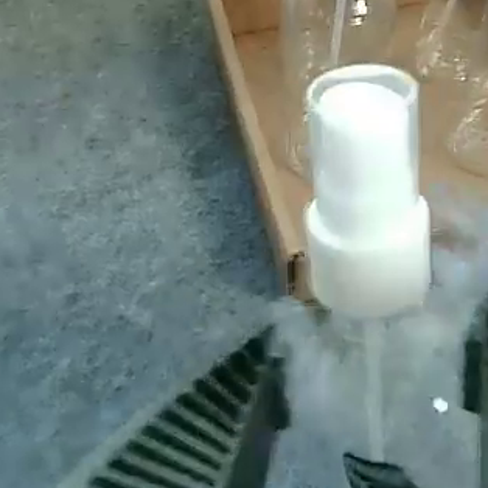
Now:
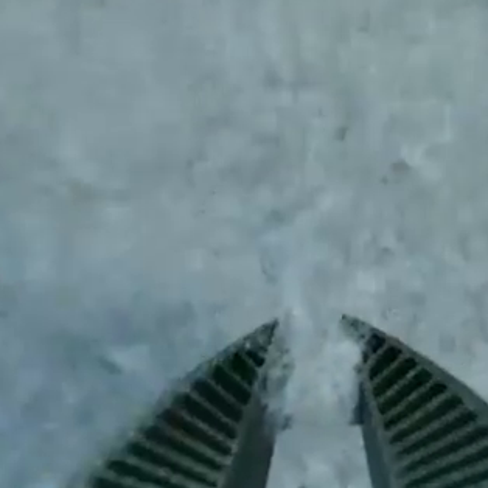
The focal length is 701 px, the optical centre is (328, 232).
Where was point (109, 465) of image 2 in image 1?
on the gripper
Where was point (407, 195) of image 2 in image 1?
[127, 334]
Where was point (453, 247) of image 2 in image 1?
[166, 369]
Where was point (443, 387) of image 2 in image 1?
on the gripper
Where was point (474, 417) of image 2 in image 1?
on the gripper
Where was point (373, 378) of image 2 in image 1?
on the gripper
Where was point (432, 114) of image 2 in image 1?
[140, 264]
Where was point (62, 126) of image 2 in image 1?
out of view
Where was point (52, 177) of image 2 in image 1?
out of view
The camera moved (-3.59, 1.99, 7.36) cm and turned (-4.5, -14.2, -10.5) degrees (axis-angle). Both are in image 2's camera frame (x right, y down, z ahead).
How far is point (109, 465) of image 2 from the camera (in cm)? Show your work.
Match in image 1: it moves with the camera, so can't triangulate
Depth by eye: about 9.3 cm
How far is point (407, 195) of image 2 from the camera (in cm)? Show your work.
Match in image 1: (127, 334)
Lens distortion: small
With the camera's turn undone = (127, 334) rotated by (4.5, 14.2, 10.5) degrees = (296, 254)
Disparity in x = 296 - 407 = -111 px
Pixels from centre = 296 - 328 = -32 px
Depth = (focal length * move right - pixels from centre * move ahead) / disparity = (701 * (-3.59) - (-32) * 7.36) / (-111) = (-2516.59 - (-235.52)) / (-111) = -2281.07 / (-111) = 20.6 cm
